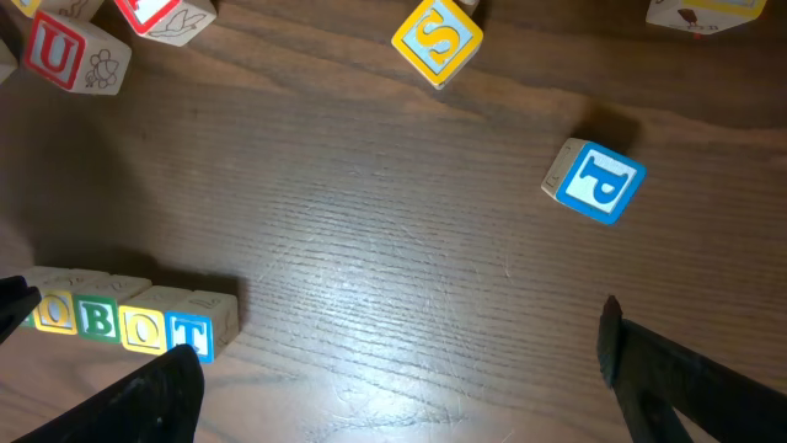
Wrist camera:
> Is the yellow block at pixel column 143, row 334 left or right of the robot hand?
left
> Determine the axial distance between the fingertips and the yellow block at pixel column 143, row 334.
11.3 cm
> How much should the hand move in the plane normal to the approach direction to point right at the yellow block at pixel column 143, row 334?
left: 14.7 cm, then down: 8.8 cm
